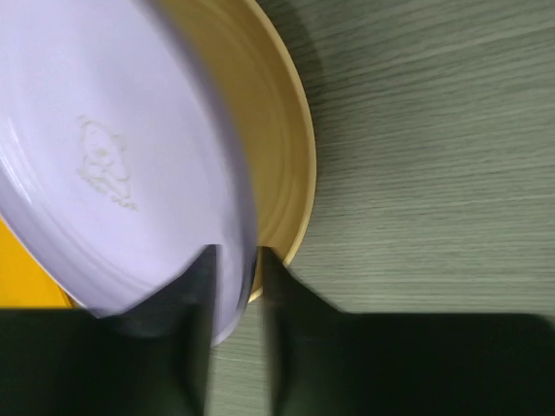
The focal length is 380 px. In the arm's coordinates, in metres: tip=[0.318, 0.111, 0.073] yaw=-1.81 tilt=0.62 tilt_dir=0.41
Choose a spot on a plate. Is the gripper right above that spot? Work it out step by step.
Plate: at (86, 122)
Where the gripper would land: (271, 215)
Offset right in the image: about -0.101 m
Offset up in the image: about 0.036 m
Image right, in the arm's axes = (cos(yaw), sin(yaw)) = (cos(-1.81), sin(-1.81)) = (-0.237, -0.972)
Image up, in the arm's axes = (-sin(yaw), cos(yaw)) = (0.972, -0.237)
Move = offset right * image right + offset up * image up = -0.101 * (-0.237, -0.972) + 0.036 * (0.972, -0.237) = (0.059, 0.090) m
Target = tip + move = (0.318, 0.111) + (0.059, 0.090) = (0.377, 0.201) m
Length of the move = sqrt(0.059^2 + 0.090^2) = 0.108 m
Lined up (within 0.02 m)? 0.108 >= 0.02, so no
